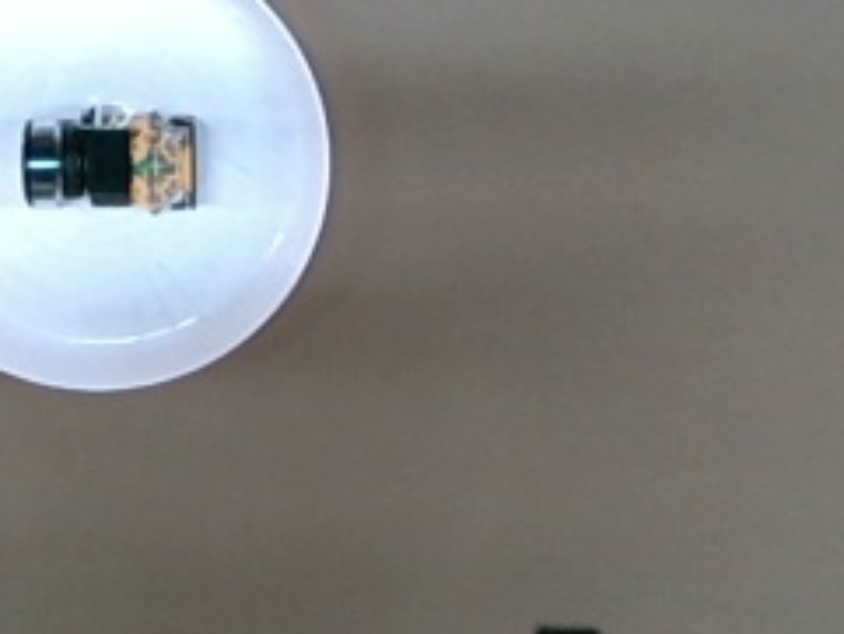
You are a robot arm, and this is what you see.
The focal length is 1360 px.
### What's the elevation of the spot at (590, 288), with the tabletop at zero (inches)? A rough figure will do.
Roughly 0 inches

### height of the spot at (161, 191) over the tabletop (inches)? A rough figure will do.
Roughly 1 inch

